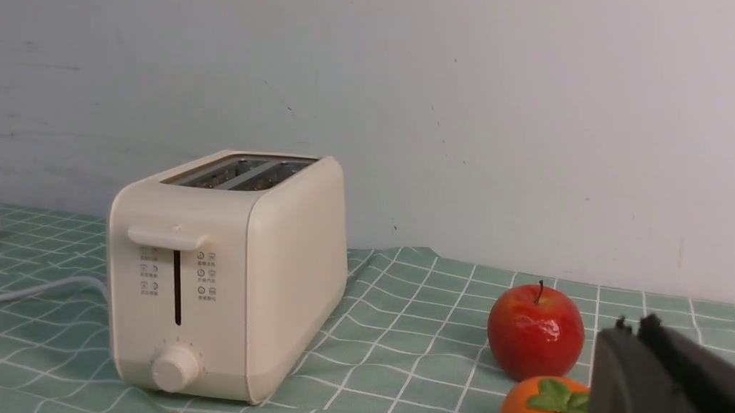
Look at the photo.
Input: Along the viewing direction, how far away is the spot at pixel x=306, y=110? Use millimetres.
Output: 819 millimetres
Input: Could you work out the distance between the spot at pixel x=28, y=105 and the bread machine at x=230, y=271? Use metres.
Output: 0.663 metres
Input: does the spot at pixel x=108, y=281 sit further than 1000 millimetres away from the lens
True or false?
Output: false
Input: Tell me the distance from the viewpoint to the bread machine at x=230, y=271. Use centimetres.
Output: 46.3 centimetres
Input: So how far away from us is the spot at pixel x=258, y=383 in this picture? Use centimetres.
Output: 48.5 centimetres
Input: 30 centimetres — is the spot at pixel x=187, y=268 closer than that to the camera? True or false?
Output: false
